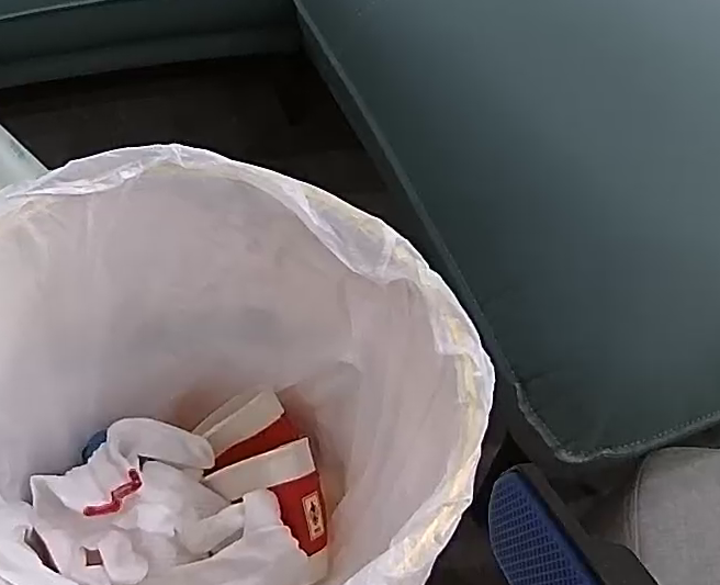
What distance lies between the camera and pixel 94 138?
1.04 metres

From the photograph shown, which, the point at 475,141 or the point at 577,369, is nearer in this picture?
the point at 577,369

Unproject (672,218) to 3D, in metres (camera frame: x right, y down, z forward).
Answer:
(0.249, -0.056, 0.496)

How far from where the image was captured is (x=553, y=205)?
50.3 cm

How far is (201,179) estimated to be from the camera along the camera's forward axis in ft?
1.11

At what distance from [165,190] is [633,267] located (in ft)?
1.09

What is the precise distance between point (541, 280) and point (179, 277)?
0.860ft

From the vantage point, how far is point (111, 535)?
340 millimetres

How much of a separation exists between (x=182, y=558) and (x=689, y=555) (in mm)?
374

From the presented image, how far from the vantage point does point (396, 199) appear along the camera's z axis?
64.3 centimetres

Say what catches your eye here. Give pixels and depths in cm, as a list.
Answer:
- white-lined bin (443,322): 30.3 cm

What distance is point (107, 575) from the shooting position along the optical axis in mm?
324

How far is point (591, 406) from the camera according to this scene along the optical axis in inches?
17.87

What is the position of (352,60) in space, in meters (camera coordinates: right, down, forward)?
(-0.001, -0.250, 0.712)

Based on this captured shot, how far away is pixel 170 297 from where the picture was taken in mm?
388

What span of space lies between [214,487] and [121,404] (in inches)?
3.31

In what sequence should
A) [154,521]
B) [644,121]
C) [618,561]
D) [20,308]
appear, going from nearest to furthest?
[618,561] → [20,308] → [154,521] → [644,121]

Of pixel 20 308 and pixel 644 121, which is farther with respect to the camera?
pixel 644 121
